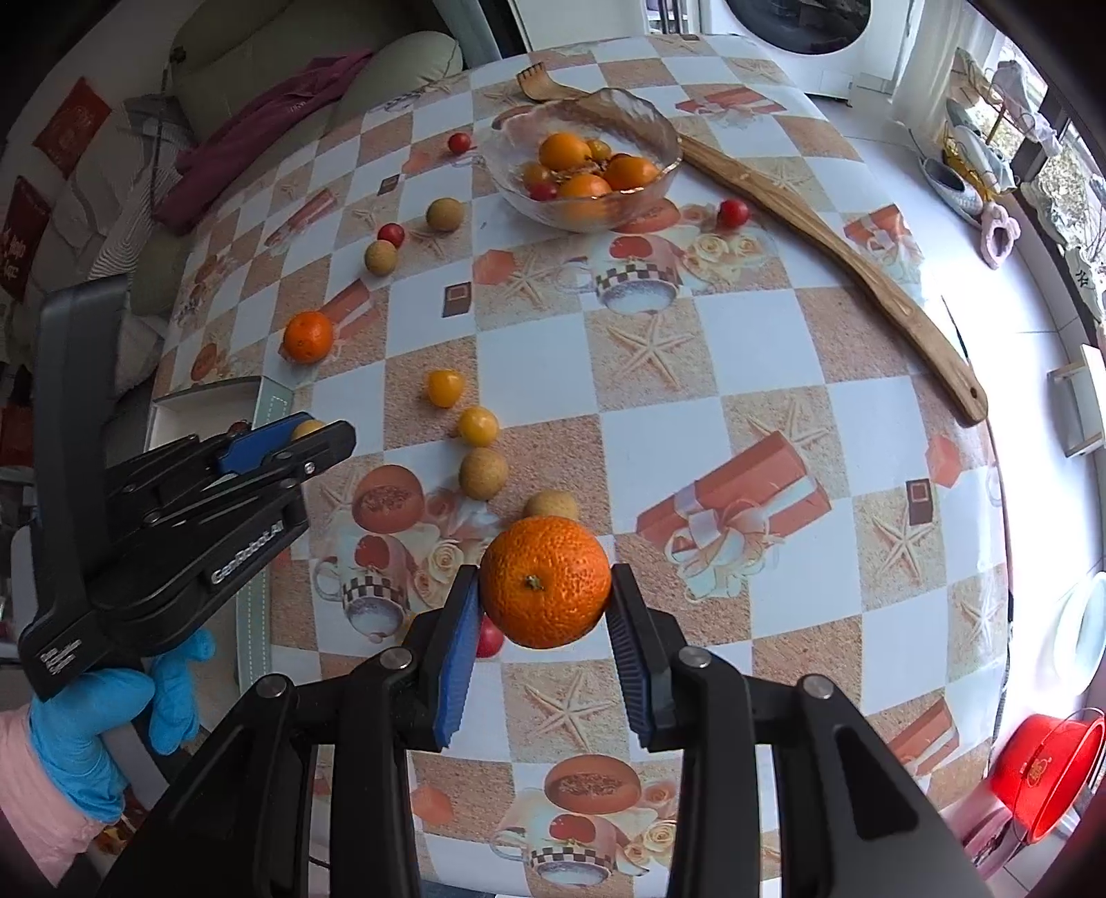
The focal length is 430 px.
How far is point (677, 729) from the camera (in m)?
0.060
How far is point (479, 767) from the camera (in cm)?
20.2
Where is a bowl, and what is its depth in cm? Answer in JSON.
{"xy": [616, 117], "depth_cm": 23.1}
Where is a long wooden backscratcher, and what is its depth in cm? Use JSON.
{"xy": [778, 201], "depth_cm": 20.9}
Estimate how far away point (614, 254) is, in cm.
24.1
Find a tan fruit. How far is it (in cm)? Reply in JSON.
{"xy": [482, 478], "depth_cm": 21.0}
